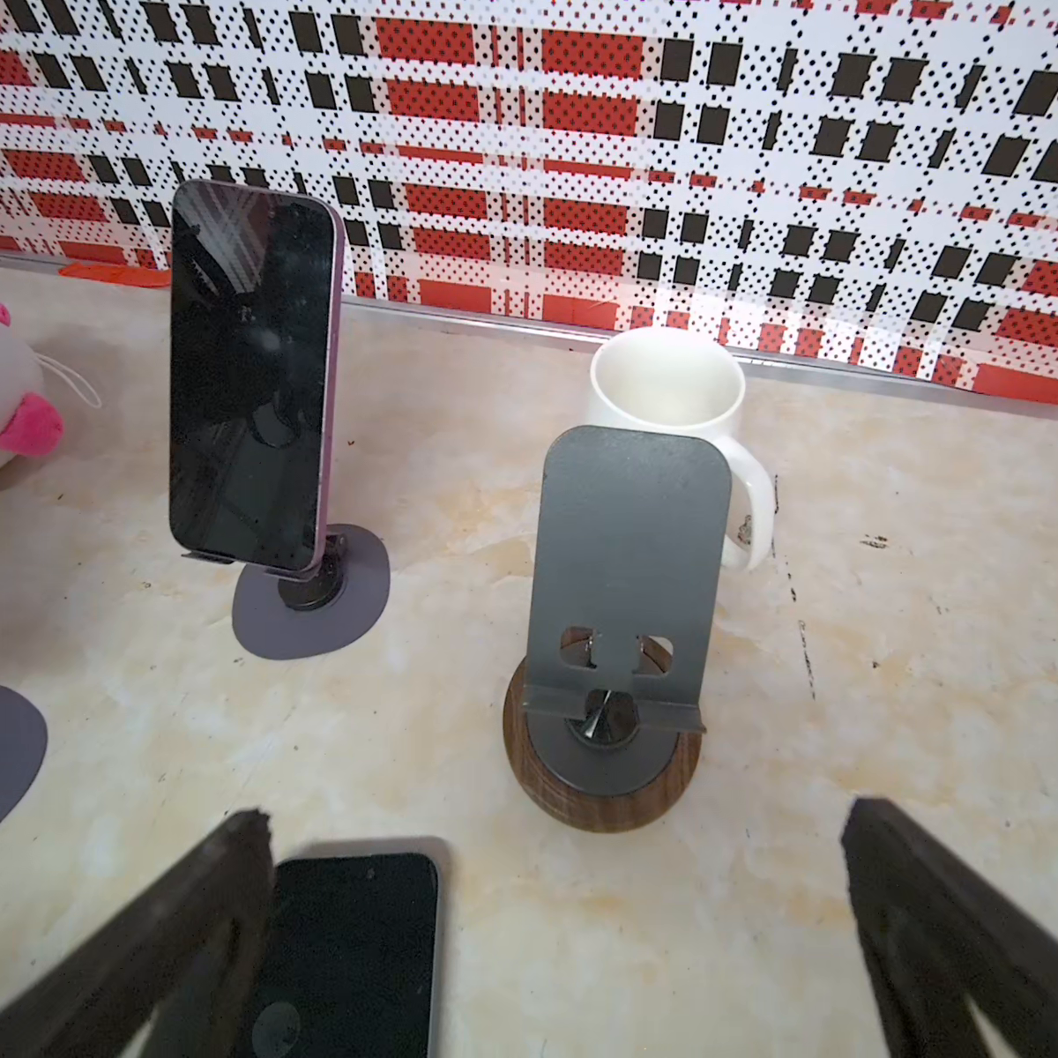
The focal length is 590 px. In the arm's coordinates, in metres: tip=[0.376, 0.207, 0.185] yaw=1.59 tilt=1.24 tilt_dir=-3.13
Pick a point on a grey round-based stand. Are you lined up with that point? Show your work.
Grey round-based stand: pixel (280, 633)
Where the gripper would land if lowered vertically: (552, 1010)
Gap right in the picture ≈ -0.141 m
Gap up in the picture ≈ 0.147 m
Picture right, in the arm's axes = (cos(yaw), sin(yaw)) = (cos(1.59), sin(1.59)) = (-0.019, 1.000)
Picture up, in the arm's axes = (-sin(yaw), cos(yaw)) = (-1.000, -0.019)
Move = gap right × picture right + gap up × picture up = -0.141 × (-0.019, 1.000) + 0.147 × (-1.000, -0.019) = (-0.144, -0.144) m
Target = tip + move = (0.376, 0.207) + (-0.144, -0.144) = (0.232, 0.063) m
Length of the move = √((-0.144)² + (-0.144)²) = 0.204 m
Lined up (within 0.02 m)? 0.204 ≥ 0.02, so no
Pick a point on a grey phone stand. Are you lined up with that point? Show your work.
Grey phone stand: pixel (604, 729)
Where the gripper would land if lowered vertically: (552, 1010)
Gap right in the picture ≈ 0.025 m
Gap up in the picture ≈ 0.094 m
Picture right, in the arm's axes = (cos(yaw), sin(yaw)) = (cos(1.59), sin(1.59)) = (-0.019, 1.000)
Picture up, in the arm's axes = (-sin(yaw), cos(yaw)) = (-1.000, -0.019)
Move = gap right × picture right + gap up × picture up = 0.025 × (-0.019, 1.000) + 0.094 × (-1.000, -0.019) = (-0.094, 0.023) m
Target = tip + move = (0.376, 0.207) + (-0.094, 0.023) = (0.282, 0.230) m
Length of the move = √((-0.094)² + 0.023²) = 0.097 m
Lined up (within 0.02 m)? 0.097 ≥ 0.02, so no
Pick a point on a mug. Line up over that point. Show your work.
Mug: pixel (668, 383)
Where the gripper would land if lowered vertically: (552, 1010)
Gap right in the picture ≈ 0.069 m
Gap up in the picture ≈ 0.264 m
Picture right, in the arm's axes = (cos(yaw), sin(yaw)) = (cos(1.59), sin(1.59)) = (-0.019, 1.000)
Picture up, in the arm's axes = (-sin(yaw), cos(yaw)) = (-1.000, -0.019)
Move = gap right × picture right + gap up × picture up = 0.069 × (-0.019, 1.000) + 0.264 × (-1.000, -0.019) = (-0.265, 0.064) m
Target = tip + move = (0.376, 0.207) + (-0.265, 0.064) = (0.111, 0.271) m
Length of the move = √((-0.265)² + 0.064²) = 0.273 m
Already lined up (within 0.02 m)? 0.273 ≥ 0.02, so no
